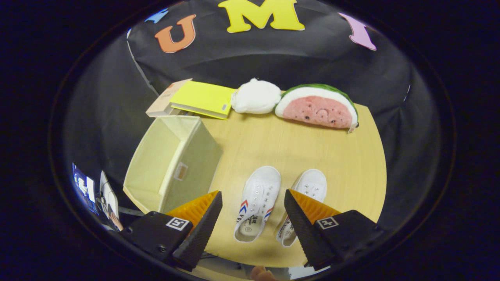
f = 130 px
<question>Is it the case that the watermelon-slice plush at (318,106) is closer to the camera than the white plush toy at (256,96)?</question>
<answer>yes</answer>
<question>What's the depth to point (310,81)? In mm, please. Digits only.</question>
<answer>455</answer>
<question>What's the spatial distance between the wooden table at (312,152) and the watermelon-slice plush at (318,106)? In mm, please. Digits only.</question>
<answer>156</answer>
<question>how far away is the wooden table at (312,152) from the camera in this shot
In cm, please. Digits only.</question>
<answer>34.0</answer>
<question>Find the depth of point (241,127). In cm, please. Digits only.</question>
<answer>42.5</answer>
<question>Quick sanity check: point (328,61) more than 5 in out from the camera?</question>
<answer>yes</answer>
